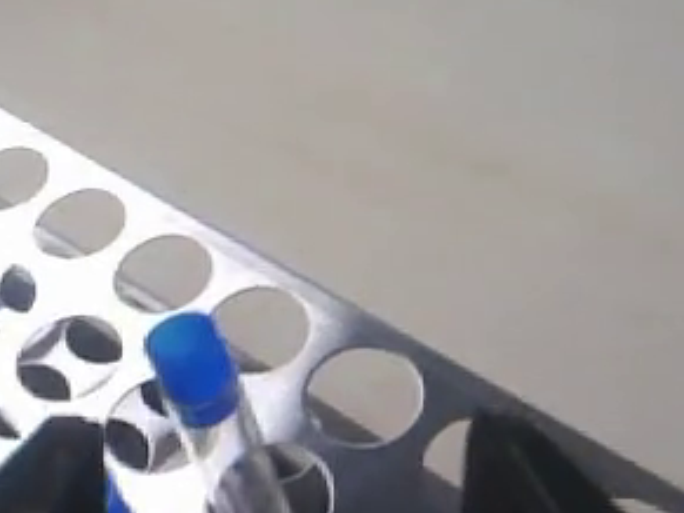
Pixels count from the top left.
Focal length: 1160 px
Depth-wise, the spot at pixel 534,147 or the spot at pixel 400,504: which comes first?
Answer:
spot at pixel 400,504
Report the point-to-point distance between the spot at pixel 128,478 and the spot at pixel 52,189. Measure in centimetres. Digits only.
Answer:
8.2
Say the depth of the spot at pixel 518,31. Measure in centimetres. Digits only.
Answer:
44.6
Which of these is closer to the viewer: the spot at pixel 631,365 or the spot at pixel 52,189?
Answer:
spot at pixel 52,189
